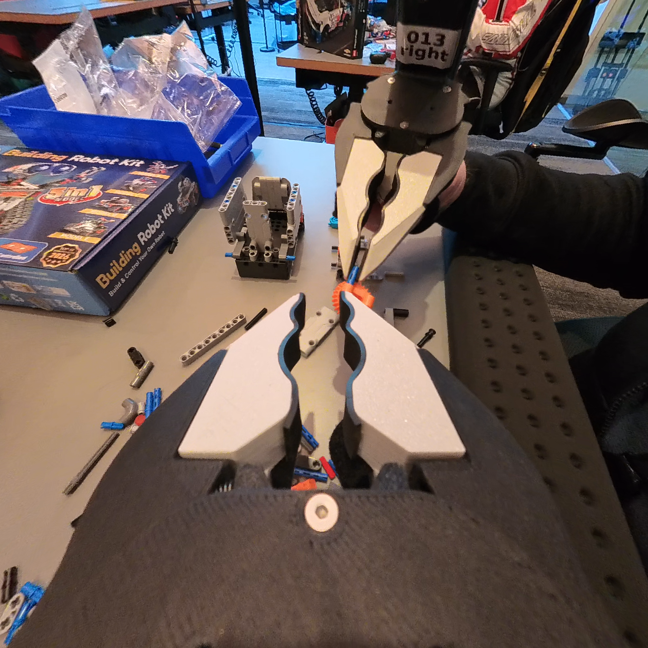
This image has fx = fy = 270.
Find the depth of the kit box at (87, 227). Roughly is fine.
27 centimetres.

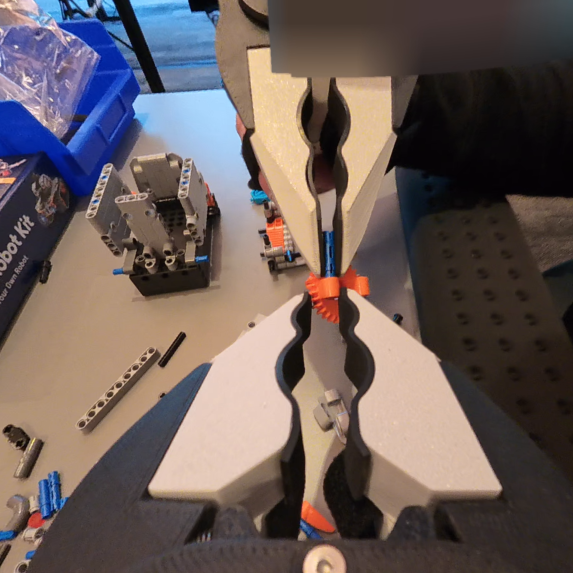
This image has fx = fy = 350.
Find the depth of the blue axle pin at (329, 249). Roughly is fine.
15 centimetres.

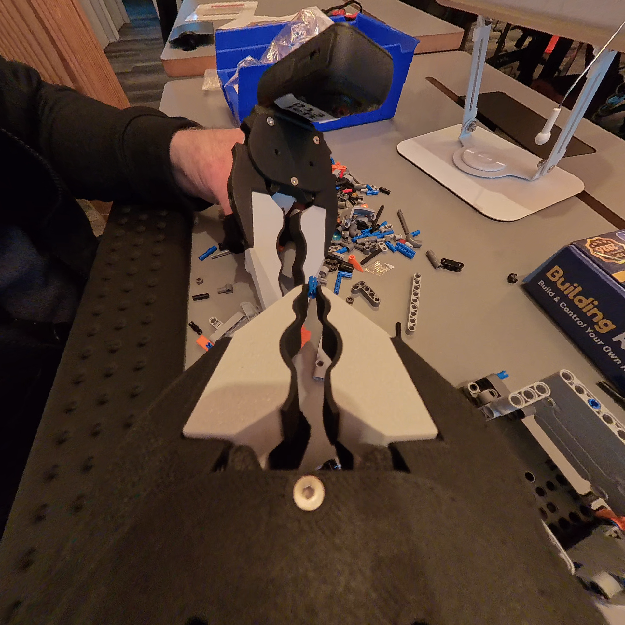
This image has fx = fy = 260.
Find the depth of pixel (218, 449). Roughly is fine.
6 centimetres.

